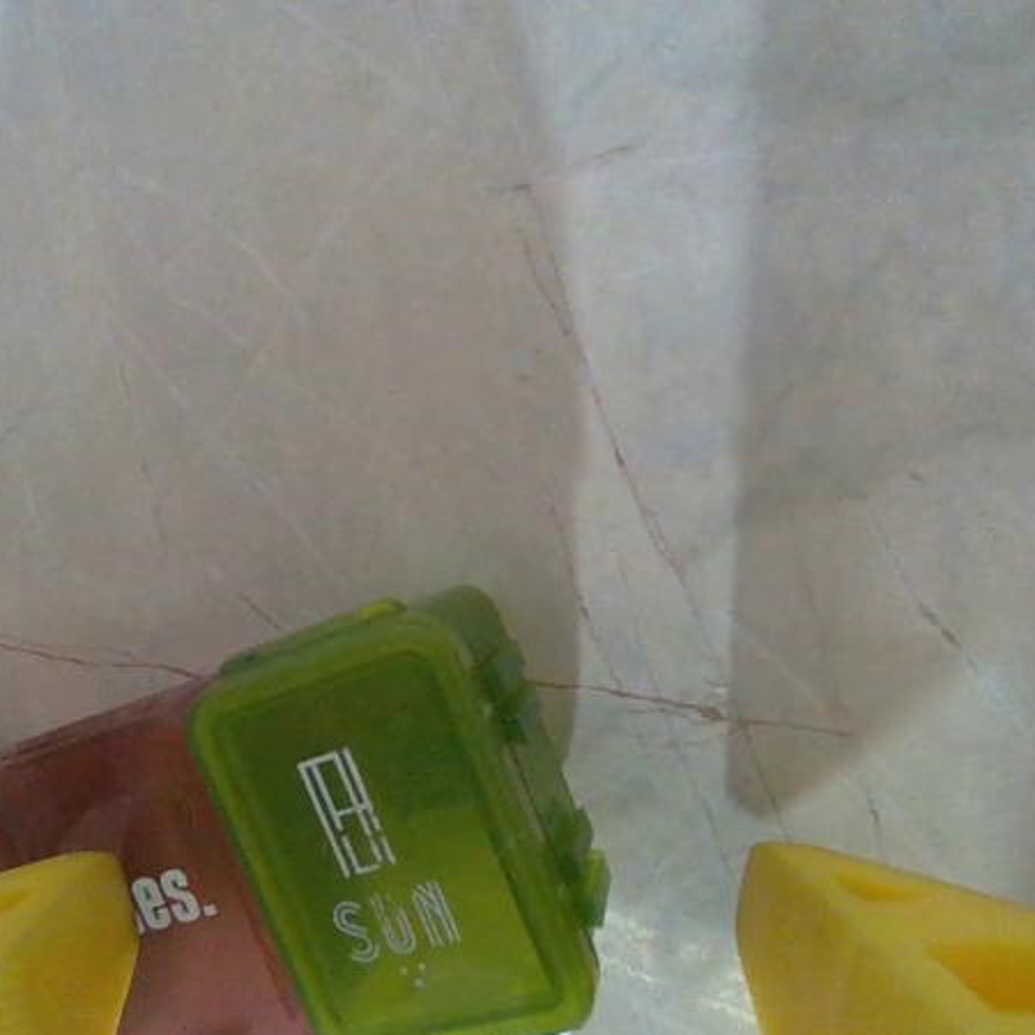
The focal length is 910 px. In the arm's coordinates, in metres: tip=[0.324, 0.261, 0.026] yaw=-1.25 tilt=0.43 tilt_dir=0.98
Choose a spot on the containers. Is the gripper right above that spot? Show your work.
Containers: at (380, 849)
Where the gripper would land: (429, 895)
Error right in the image ≈ -0.002 m
Error up in the image ≈ 0.010 m
Image right, in the arm's axes = (cos(yaw), sin(yaw)) = (cos(-1.25), sin(-1.25)) = (0.315, -0.949)
Image up, in the arm's axes = (-sin(yaw), cos(yaw)) = (0.949, 0.315)
Move = error right × image right + error up × image up = -0.002 × (0.315, -0.949) + 0.010 × (0.949, 0.315) = (0.009, 0.005) m
Target = tip + move = (0.324, 0.261) + (0.009, 0.005) = (0.333, 0.266) m
Distance to move = √(0.009² + 0.005²) = 0.010 m
Lined up (within 0.02 m)? 0.010 < 0.02, so yes
